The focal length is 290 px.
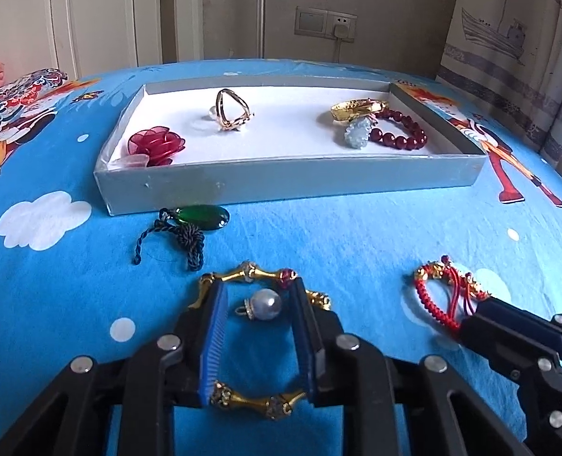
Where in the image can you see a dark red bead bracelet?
(400, 132)

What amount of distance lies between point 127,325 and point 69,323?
0.032 metres

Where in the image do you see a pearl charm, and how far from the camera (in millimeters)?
[266, 305], 121 millimeters

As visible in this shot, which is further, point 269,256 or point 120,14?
point 120,14

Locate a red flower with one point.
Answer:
(158,144)

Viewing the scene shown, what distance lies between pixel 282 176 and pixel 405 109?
220 millimetres

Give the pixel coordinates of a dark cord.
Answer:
(187, 229)

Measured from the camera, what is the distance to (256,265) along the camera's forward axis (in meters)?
0.143

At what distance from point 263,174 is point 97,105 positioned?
278 mm

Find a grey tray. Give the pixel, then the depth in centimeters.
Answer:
(288, 179), 17.3 centimeters

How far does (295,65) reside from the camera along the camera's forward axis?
0.439 m

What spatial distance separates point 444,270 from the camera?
146mm

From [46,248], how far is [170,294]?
0.092 meters

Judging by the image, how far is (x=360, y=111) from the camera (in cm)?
24.5

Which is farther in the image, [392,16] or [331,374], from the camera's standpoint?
[392,16]

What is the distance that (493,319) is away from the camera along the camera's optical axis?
0.337 feet

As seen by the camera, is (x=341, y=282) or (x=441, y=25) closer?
(x=341, y=282)

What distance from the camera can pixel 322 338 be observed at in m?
0.085

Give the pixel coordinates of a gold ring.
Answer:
[231,111]

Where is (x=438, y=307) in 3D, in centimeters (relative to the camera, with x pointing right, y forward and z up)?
(8.1, 13.0, -4.1)

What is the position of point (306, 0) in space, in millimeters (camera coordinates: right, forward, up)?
(85, 633, 630)

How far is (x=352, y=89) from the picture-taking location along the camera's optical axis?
313 mm

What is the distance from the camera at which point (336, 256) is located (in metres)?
0.156
